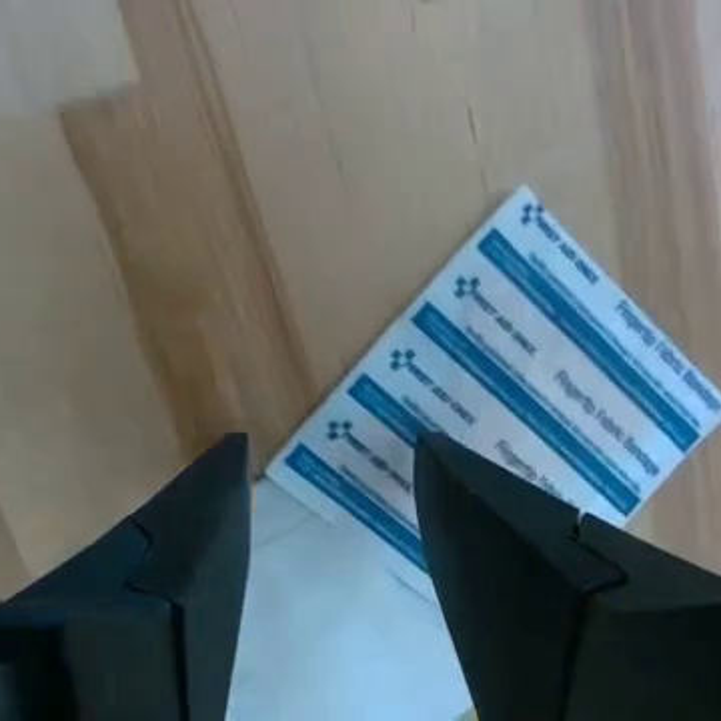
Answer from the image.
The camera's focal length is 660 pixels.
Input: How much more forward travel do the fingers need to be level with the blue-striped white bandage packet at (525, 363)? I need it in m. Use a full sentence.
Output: The fingertips would come level with the blue-striped white bandage packet at (525, 363) after a forward move of 0.009 m.
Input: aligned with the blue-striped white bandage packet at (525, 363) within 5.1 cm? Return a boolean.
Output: true
